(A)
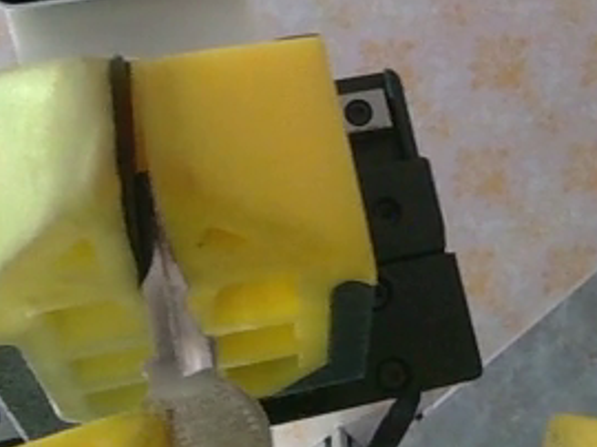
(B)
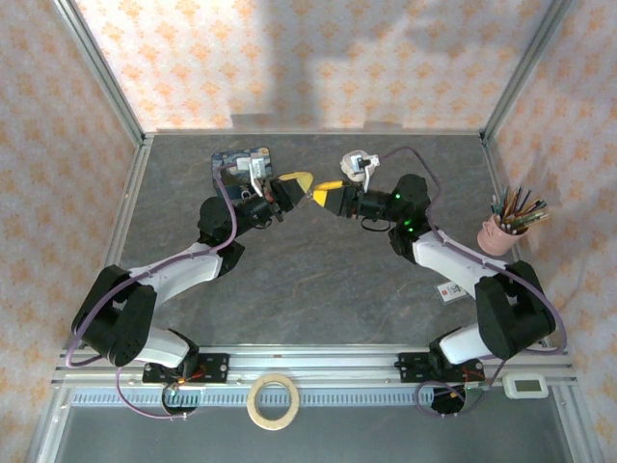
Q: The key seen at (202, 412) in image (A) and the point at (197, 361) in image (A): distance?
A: 1 centimetre
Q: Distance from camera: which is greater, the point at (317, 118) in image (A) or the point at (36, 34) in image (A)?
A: the point at (36, 34) in image (A)
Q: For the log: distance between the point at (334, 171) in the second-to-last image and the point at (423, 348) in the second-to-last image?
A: 7 centimetres
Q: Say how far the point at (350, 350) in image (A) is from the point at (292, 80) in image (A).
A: 4 centimetres
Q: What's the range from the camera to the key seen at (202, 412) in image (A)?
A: 12 centimetres
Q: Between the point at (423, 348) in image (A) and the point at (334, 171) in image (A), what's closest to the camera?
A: the point at (334, 171) in image (A)
